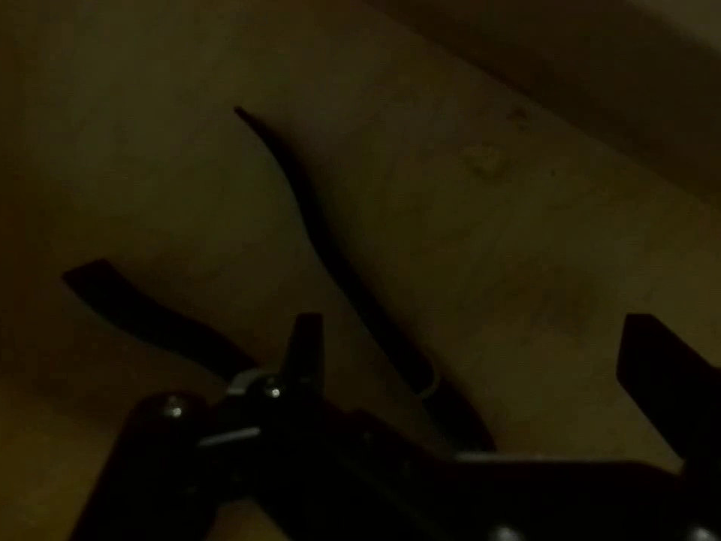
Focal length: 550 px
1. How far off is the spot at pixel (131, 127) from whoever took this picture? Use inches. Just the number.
6.6
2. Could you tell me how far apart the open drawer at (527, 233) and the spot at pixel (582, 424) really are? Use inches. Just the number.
2.8
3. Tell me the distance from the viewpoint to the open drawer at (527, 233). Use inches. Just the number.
6.8
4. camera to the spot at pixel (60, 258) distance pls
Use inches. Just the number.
6.9
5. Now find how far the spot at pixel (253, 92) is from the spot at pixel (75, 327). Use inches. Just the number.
3.8
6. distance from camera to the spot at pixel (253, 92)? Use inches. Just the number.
6.5
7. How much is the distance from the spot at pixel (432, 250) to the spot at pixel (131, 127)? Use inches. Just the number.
3.9
